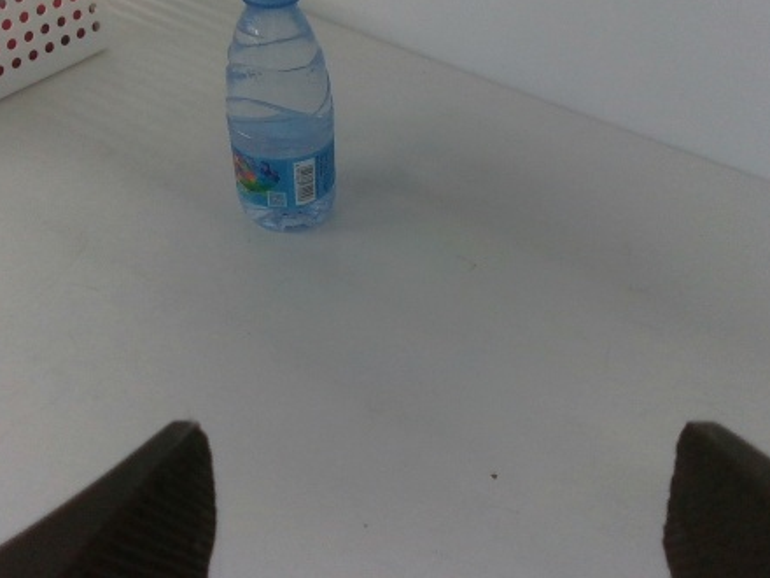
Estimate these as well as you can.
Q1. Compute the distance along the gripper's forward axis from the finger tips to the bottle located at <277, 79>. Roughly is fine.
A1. About 14 inches

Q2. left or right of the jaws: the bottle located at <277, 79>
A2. Left

